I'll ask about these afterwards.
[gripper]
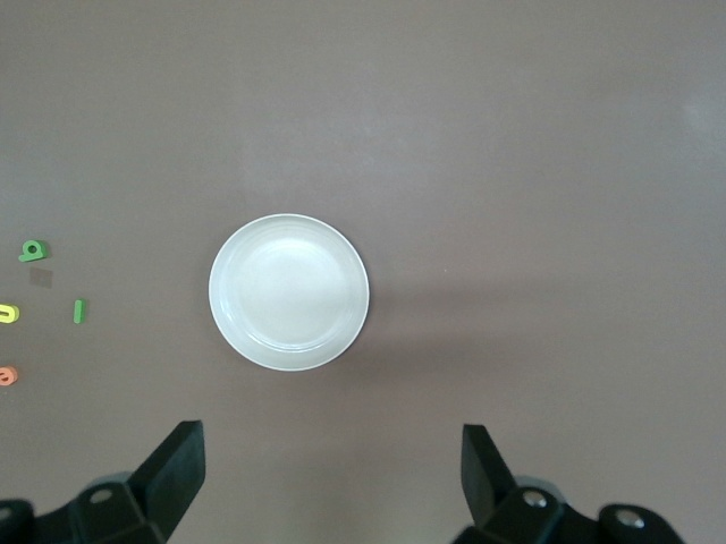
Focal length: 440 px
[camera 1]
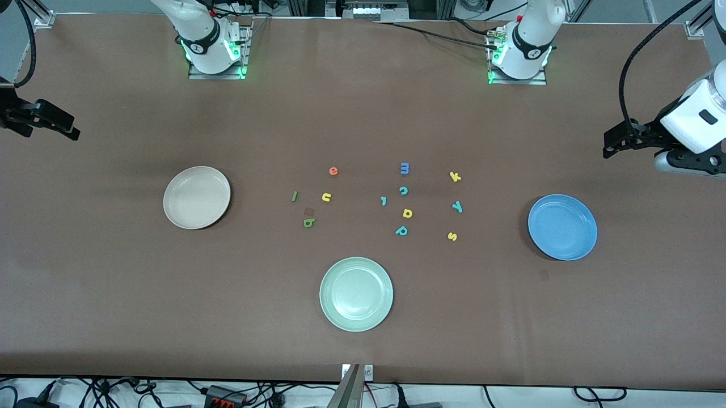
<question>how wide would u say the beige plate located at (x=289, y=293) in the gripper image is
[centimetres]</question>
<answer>It's about 20 cm across.</answer>
